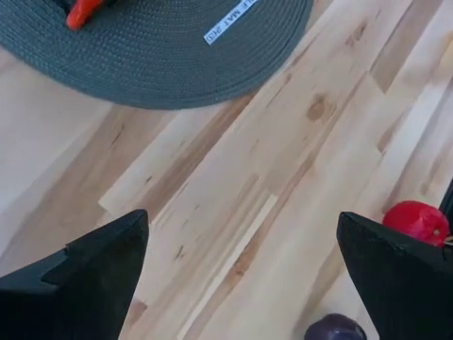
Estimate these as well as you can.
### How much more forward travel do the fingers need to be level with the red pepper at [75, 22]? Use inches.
Approx. 5 in.

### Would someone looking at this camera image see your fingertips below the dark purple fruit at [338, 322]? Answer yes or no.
No.

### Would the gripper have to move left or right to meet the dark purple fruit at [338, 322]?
The answer is right.

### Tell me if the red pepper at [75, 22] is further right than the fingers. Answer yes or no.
no

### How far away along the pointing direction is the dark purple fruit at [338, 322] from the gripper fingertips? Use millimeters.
132 mm more.

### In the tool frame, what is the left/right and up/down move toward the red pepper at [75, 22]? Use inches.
The alignment correction needed for the red pepper at [75, 22] in the gripper frame is 4 in to the left and 3 in up.

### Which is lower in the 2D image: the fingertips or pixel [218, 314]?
In the 2D image, pixel [218, 314] appears lower than the fingertips.

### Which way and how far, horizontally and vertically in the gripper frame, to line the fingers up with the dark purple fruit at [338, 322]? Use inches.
Shift 4 in to the right and 7 in down.

